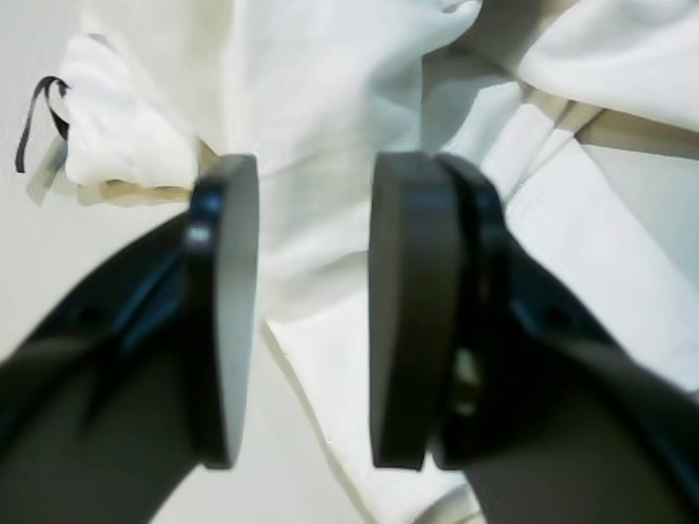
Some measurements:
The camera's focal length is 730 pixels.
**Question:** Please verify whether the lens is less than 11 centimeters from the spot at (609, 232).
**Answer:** no

